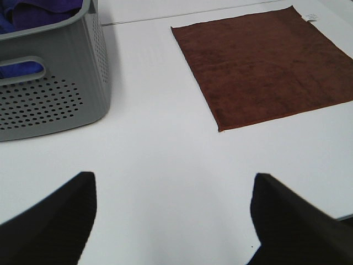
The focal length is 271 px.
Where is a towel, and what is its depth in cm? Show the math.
Position in the image: (264, 66)
Edges: (196, 79), (341, 50)
Span in pixels = √((341 - 196)² + (79 - 50)²) = 148 px
Physical span ≈ 32.8 cm
Depth = focal length × physical span / span in pixels = 271 × 32.8 / 148 = 60.1 cm
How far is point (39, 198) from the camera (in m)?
0.39
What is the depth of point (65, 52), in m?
0.36
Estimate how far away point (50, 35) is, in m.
0.33
